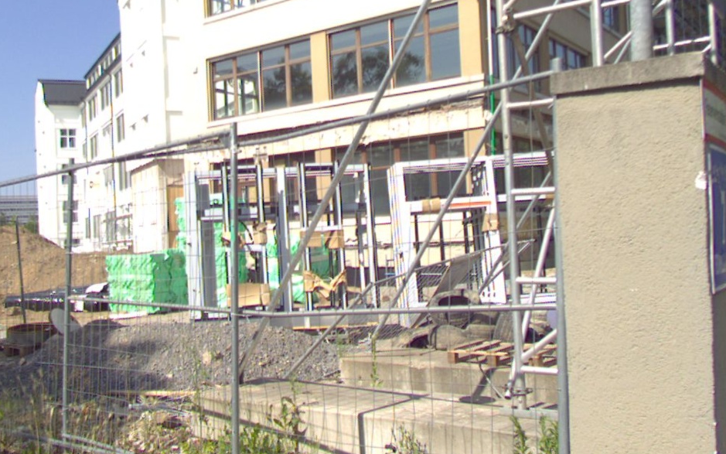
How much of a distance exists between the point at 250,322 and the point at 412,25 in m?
6.62

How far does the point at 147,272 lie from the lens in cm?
1669

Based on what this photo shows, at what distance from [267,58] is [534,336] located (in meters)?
25.2

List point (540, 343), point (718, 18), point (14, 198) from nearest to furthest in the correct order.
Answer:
point (14, 198) < point (540, 343) < point (718, 18)

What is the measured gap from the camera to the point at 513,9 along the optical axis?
14.8 ft

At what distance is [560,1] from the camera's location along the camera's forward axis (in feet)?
14.0

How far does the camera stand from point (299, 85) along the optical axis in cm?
3631

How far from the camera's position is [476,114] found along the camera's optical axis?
2492 cm

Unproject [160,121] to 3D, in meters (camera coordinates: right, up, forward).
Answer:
(-11.48, 5.79, 42.46)

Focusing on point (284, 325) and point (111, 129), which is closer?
point (284, 325)

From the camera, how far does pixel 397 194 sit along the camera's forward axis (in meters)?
11.2

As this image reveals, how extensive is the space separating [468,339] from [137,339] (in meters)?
3.93

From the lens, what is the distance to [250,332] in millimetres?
8797

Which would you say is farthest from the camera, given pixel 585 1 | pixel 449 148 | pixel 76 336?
pixel 449 148

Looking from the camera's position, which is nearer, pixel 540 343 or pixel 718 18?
pixel 540 343

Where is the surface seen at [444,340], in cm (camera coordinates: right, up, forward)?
(73, -103, 739)

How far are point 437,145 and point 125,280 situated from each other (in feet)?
40.9

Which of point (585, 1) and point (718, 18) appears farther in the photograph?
point (718, 18)

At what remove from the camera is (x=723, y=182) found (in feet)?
8.87

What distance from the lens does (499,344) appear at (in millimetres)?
6883

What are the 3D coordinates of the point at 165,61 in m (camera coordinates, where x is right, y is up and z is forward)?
(-11.34, 9.17, 42.86)

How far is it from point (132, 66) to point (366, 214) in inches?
1522

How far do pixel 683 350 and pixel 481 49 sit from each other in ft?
62.9
